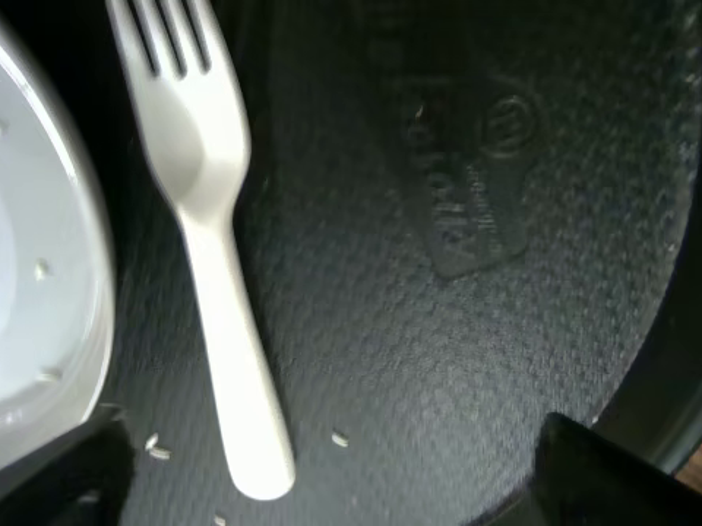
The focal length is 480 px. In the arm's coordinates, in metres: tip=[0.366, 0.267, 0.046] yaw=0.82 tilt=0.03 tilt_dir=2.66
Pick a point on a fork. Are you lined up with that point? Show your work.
Fork: pixel (167, 34)
Spot straight below the gripper: (335, 310)
Offset right in the image ≈ -0.039 m
Offset up in the image ≈ 0.074 m
Image right, in the arm's axes = (cos(yaw), sin(yaw)) = (cos(0.82), sin(0.82)) = (0.682, 0.731)
Image up, in the arm's axes = (-sin(yaw), cos(yaw)) = (-0.731, 0.682)
Move = offset right × image right + offset up × image up = -0.039 × (0.682, 0.731) + 0.074 × (-0.731, 0.682) = (-0.081, 0.022) m
Target = tip + move = (0.366, 0.267) + (-0.081, 0.022) = (0.285, 0.289) m
Length of the move = √((-0.081)² + 0.022²) = 0.084 m
Lined up (within 0.02 m)? 0.084 ≥ 0.02, so no
